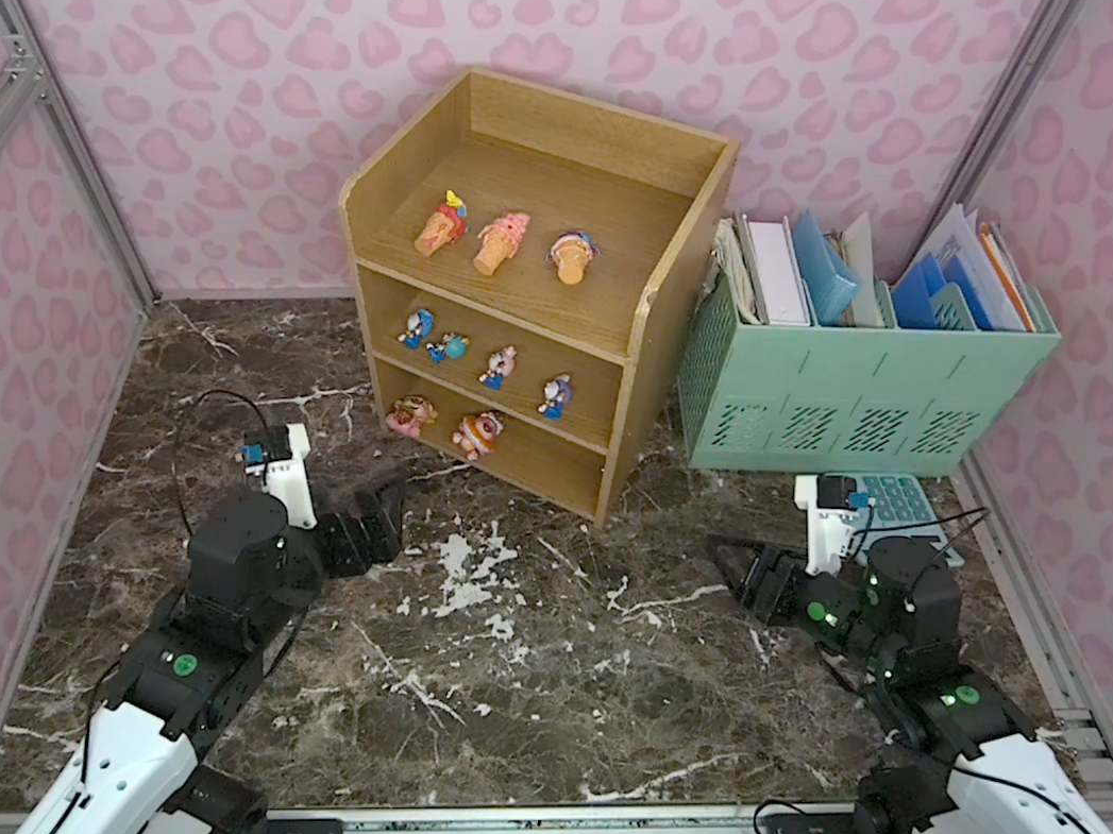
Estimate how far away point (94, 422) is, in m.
1.14
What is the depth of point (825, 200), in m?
1.15
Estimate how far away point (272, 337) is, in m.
1.19
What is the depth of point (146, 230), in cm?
118.8
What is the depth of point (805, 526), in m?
0.73
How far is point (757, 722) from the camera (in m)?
0.83
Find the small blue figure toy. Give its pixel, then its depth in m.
(421, 322), 0.932 m
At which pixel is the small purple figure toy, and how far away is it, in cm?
(557, 390), 86.6 cm
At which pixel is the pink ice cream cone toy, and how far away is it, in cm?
(502, 239), 79.0 cm
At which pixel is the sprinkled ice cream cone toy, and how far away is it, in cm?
(450, 220), 81.3 cm
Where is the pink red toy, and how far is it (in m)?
(477, 435), 0.999 m
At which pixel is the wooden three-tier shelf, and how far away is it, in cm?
(524, 250), 80.8 cm
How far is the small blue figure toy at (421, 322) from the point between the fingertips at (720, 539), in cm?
40.6
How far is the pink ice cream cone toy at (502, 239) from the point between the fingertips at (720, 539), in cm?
37.6
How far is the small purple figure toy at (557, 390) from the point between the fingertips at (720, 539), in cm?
22.6
